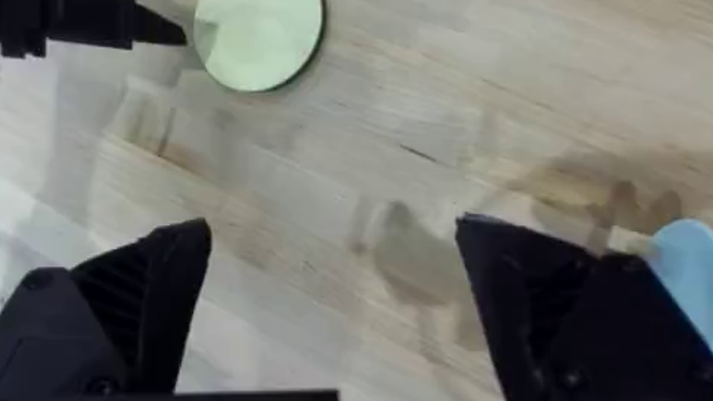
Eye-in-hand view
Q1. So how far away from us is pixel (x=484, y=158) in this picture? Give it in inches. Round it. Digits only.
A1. 15

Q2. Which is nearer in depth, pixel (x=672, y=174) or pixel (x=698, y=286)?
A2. pixel (x=698, y=286)

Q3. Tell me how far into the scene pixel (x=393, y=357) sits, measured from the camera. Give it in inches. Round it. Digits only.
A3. 16

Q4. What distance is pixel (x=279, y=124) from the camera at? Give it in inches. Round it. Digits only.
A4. 17

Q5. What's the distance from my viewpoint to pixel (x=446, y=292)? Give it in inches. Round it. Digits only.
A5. 16

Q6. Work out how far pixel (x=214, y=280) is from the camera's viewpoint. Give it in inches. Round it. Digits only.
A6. 18

